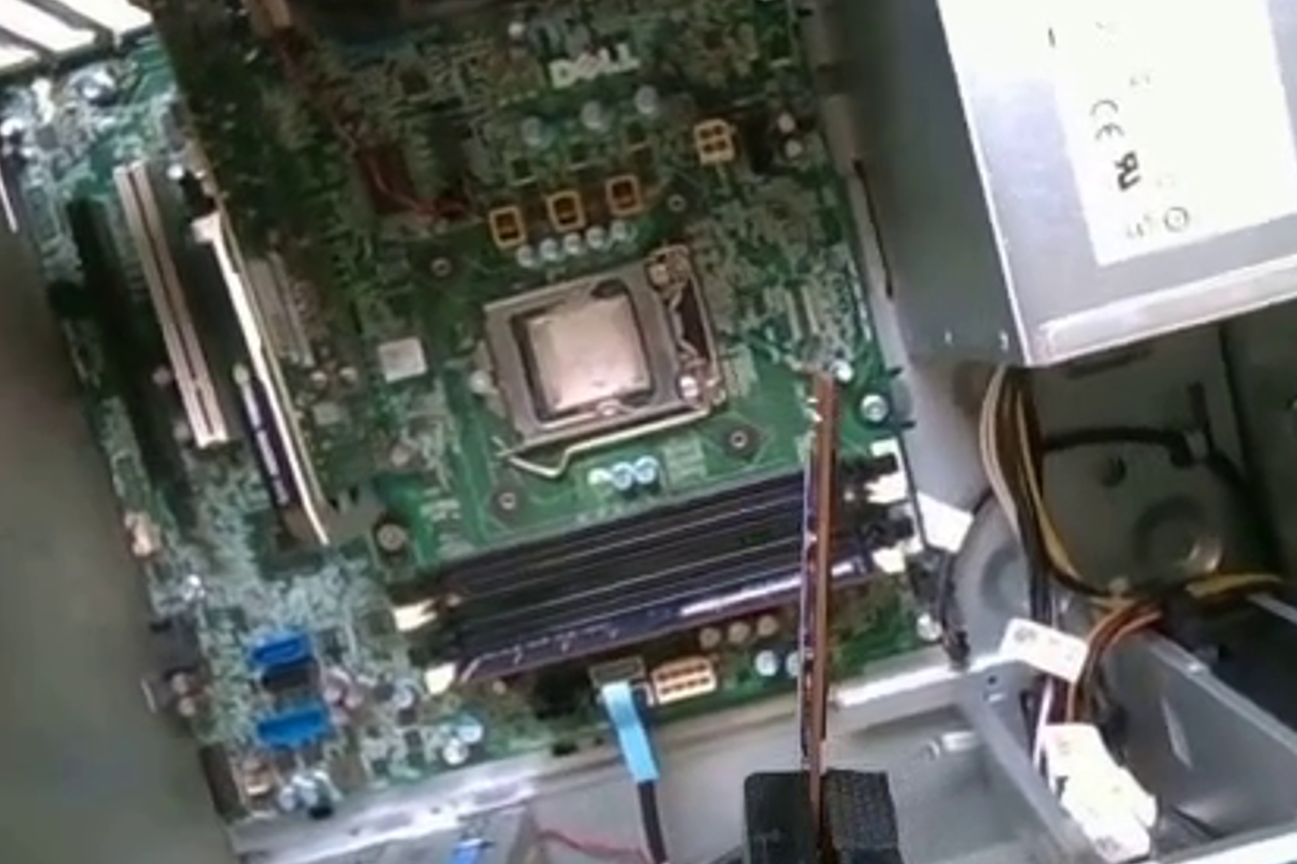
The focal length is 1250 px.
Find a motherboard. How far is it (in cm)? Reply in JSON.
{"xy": [453, 315], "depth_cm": 38.4}
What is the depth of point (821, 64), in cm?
38.0
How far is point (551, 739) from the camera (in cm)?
40.1
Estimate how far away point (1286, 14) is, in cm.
23.6
